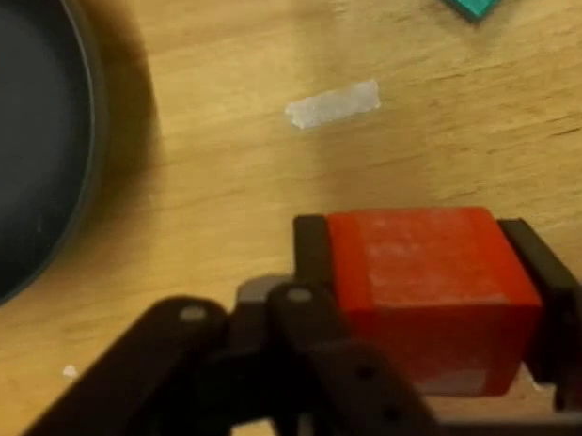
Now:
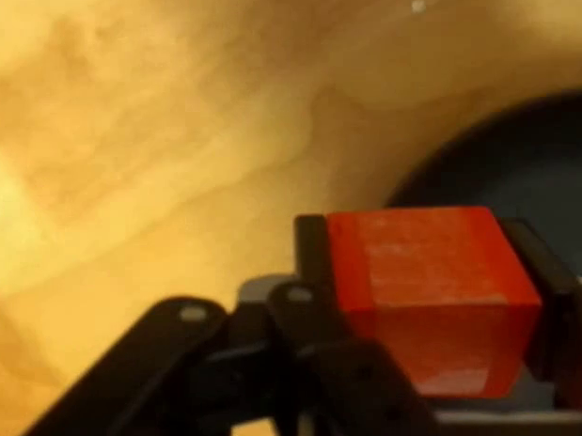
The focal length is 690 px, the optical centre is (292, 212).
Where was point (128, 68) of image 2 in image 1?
out of view
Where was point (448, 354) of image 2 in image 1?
moved
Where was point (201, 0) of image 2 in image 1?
out of view
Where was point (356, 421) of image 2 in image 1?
on the gripper
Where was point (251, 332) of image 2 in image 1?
on the gripper
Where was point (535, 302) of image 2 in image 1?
on the gripper
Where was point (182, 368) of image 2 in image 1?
on the gripper
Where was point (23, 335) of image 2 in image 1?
out of view
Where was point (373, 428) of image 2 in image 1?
on the gripper
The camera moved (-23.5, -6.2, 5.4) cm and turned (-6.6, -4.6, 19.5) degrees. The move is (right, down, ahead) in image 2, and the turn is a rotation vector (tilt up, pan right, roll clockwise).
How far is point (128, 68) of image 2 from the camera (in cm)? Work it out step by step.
Same point in image 1: out of view, so can't triangulate
Depth ~ 27.0 cm
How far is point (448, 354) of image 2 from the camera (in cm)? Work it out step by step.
Same point in image 1: it moved, so can't triangulate
Depth ~ 13.7 cm
